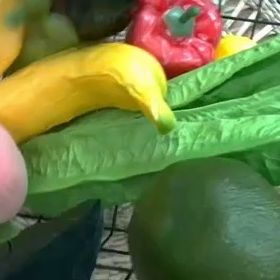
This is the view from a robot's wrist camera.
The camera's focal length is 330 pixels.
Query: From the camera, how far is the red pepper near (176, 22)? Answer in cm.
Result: 20.5 centimeters.
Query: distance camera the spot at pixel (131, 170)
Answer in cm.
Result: 16.5 centimeters.
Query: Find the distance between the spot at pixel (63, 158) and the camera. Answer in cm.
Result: 18.4 centimeters.
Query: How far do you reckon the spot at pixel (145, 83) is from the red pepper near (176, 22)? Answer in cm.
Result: 7.3 centimeters.
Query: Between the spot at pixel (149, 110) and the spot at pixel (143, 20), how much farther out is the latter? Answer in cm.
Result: 5.5 centimeters.
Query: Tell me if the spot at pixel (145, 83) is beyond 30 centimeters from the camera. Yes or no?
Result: No.
